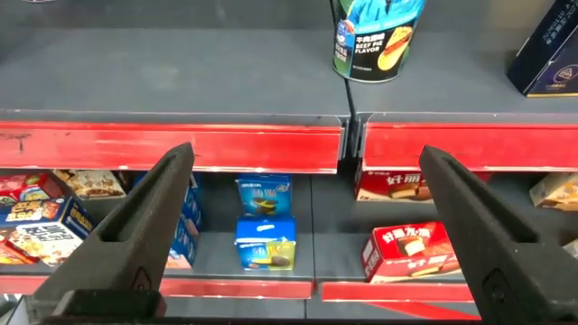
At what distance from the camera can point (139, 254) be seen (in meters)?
0.076

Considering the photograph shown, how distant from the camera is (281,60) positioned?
0.946ft

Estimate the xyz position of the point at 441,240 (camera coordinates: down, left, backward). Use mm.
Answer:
(134, -260, -501)

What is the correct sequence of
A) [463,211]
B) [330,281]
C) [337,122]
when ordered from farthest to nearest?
[330,281]
[337,122]
[463,211]

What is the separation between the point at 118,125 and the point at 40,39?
0.610ft

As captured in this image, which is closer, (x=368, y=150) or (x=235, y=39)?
(x=368, y=150)

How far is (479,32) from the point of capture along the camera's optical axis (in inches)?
12.59

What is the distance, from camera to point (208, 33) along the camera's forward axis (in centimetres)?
32.4

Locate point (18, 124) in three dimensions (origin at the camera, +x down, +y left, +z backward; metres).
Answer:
(-0.031, 0.220, -0.238)

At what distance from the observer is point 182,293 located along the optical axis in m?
0.585

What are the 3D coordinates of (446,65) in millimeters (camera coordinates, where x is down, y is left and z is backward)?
(-92, -151, -280)

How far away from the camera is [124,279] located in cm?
6.9

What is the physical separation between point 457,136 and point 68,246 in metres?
0.632

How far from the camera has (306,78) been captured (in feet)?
0.885

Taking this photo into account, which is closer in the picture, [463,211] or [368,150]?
[463,211]

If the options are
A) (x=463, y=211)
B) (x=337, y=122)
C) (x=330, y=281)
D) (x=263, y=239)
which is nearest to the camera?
(x=463, y=211)

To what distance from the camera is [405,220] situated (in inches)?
25.41

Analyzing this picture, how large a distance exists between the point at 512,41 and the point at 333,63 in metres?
0.197

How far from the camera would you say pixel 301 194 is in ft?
2.264

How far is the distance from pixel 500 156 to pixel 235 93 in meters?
0.230

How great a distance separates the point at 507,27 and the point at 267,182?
15.97 inches

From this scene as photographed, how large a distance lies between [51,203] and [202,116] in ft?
1.375

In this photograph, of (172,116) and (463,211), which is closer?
(463,211)
